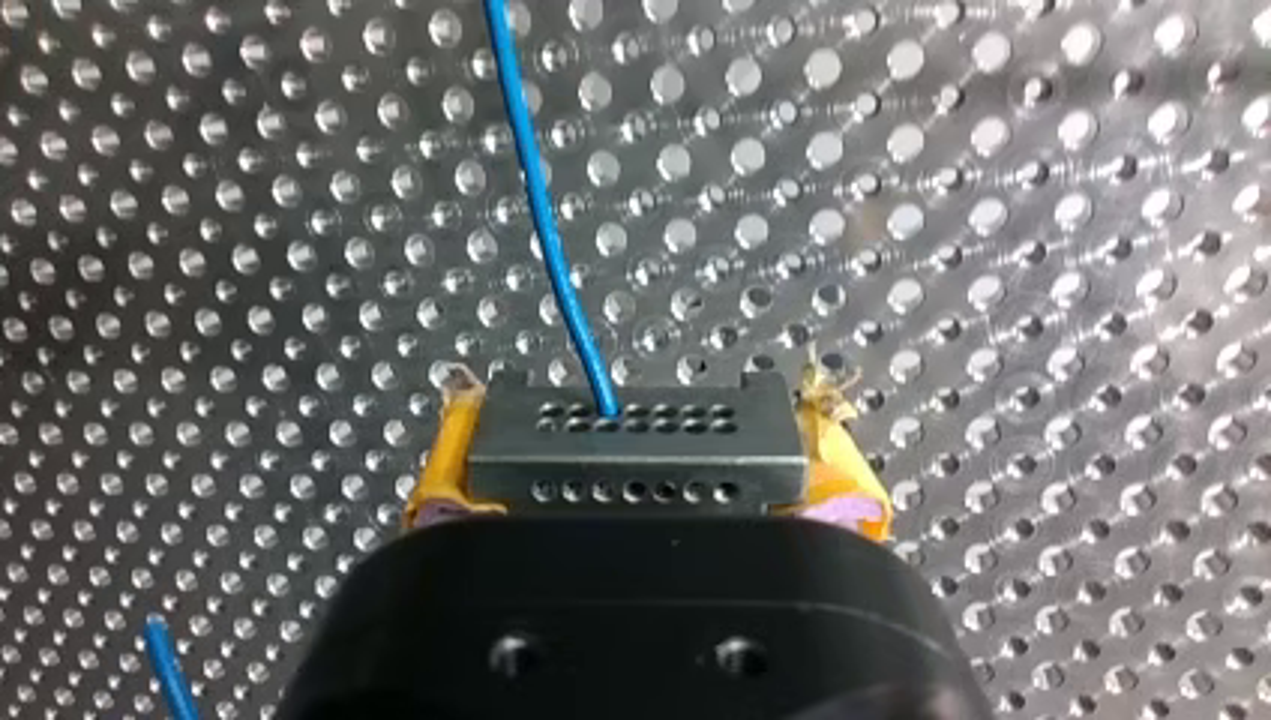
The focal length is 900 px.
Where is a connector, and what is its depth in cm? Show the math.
Position in the image: (681, 469)
Edge pixels: (468, 453), (798, 442)
Apparent size = sqrt((798 - 468)^2 + (453 - 442)^2) = 330 px
True size: about 4.6 cm
Depth = focal length * true size / apparent size = 900 * 4.6 / 330 = 12.5 cm
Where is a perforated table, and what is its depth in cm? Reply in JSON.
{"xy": [972, 226], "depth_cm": 23.2}
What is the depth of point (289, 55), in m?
0.26
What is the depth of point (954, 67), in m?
0.22
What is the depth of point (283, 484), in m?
0.31
